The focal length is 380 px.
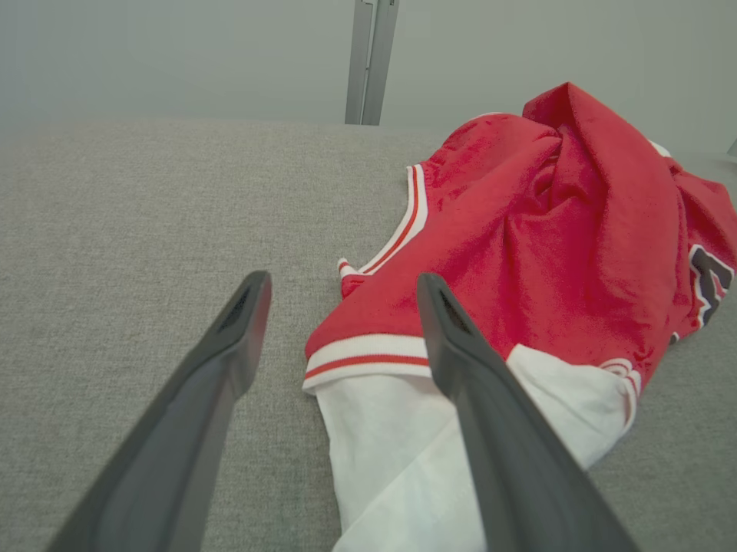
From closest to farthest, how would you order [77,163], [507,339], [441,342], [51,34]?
1. [441,342]
2. [507,339]
3. [77,163]
4. [51,34]

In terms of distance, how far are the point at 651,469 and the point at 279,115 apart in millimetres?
735

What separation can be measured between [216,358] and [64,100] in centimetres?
81.7

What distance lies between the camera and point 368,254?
9.65 inches

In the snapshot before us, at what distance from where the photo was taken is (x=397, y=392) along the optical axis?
0.535ft

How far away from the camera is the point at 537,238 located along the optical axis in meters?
0.237

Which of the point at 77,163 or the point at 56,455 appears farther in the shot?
the point at 77,163

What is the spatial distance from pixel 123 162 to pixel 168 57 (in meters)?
0.444

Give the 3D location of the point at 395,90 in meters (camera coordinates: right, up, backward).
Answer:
(0.054, 0.366, -0.733)

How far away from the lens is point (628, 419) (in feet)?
0.522

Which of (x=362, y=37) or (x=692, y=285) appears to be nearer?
(x=692, y=285)

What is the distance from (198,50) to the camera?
0.610 meters

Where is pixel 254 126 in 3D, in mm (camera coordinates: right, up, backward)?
(-123, 163, -392)

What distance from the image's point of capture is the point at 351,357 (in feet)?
0.530

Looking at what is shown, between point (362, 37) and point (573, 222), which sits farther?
point (362, 37)

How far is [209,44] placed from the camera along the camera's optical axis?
23.97 inches

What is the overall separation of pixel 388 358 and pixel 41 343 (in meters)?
0.170

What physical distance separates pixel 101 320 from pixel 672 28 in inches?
42.80

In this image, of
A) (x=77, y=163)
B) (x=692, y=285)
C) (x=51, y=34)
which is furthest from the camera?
(x=51, y=34)

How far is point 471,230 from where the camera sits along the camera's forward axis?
0.695 ft

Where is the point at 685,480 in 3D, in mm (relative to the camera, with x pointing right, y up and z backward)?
(145, -94, -180)

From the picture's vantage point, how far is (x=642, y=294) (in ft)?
0.650

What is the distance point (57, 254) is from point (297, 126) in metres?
0.277
